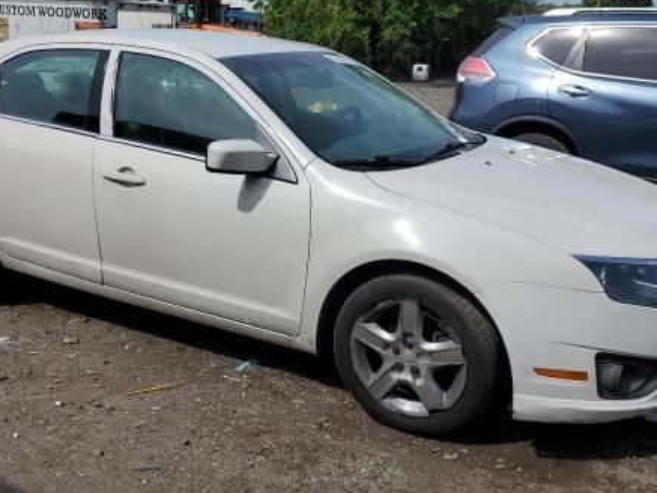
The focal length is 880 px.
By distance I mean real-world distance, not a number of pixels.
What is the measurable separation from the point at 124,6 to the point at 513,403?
2945 centimetres

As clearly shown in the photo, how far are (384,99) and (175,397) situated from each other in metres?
1.93

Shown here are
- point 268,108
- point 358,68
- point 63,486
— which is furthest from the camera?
point 358,68

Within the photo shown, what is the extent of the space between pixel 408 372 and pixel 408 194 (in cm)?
75

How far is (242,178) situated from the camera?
4007mm

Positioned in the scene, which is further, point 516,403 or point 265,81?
point 265,81

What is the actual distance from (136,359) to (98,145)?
112 centimetres

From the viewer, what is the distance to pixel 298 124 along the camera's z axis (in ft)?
13.4

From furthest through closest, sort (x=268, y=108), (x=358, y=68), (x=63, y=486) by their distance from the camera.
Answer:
(x=358, y=68) → (x=268, y=108) → (x=63, y=486)

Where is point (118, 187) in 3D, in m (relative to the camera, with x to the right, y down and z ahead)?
(-1.04, -0.29, 4.36)

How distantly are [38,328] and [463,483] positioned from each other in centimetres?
267

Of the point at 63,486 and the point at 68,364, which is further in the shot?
the point at 68,364

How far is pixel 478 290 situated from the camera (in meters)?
3.50

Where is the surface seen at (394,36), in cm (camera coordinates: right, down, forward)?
(203, -645, 2710)

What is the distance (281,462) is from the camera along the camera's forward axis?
3600 mm

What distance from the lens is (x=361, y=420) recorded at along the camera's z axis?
13.0 ft

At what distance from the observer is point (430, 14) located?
1097 inches

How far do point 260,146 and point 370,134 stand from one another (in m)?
0.65

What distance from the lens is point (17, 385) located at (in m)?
4.24

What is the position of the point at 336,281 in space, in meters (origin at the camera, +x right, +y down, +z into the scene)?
(0.03, 0.15, 3.82)

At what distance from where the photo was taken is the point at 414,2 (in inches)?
1061

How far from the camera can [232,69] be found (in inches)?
167

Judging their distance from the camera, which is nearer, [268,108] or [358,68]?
[268,108]
